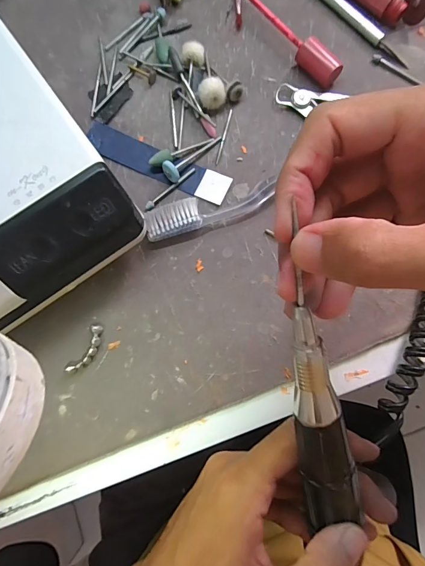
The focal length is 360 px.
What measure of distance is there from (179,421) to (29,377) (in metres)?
0.123

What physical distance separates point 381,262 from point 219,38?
0.782ft

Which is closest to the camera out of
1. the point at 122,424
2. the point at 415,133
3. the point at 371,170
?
the point at 415,133

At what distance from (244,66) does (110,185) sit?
15.4cm

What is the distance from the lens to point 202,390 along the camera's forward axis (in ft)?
0.718

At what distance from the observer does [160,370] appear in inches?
8.66

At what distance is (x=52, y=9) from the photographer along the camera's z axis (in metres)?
0.268

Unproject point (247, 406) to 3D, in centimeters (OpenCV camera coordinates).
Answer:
(2.1, 7.5, 21.8)

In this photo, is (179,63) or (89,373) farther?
(179,63)

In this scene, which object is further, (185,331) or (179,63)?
(179,63)

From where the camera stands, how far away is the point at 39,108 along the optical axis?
17.6cm

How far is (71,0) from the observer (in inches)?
10.62

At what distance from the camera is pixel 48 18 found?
26.7 cm

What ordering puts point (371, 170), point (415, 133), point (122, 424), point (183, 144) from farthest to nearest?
point (183, 144) → point (122, 424) → point (371, 170) → point (415, 133)

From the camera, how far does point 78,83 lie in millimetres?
256

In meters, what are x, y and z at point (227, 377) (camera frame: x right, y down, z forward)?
(0.009, 0.058, 0.220)

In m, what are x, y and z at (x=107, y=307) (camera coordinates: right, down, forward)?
(-0.066, 0.015, 0.227)

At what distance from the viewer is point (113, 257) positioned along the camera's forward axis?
0.208 meters

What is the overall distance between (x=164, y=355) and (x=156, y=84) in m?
0.188

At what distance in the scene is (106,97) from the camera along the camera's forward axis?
252 mm

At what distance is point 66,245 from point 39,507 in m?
0.156

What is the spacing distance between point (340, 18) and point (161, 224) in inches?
8.07

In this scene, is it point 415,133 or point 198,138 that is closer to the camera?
point 415,133
